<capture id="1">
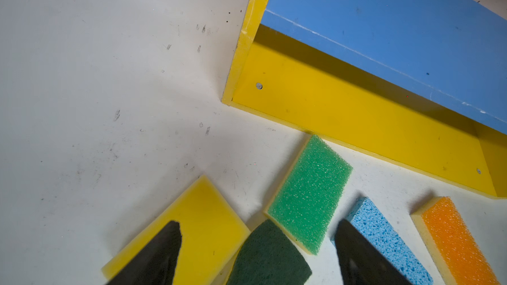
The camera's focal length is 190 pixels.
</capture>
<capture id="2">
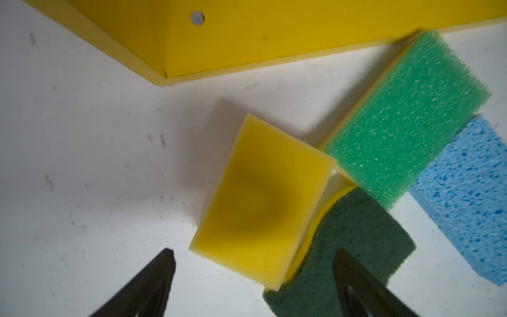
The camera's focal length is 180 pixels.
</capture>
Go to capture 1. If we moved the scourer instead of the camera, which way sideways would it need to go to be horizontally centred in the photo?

left

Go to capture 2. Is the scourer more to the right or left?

right

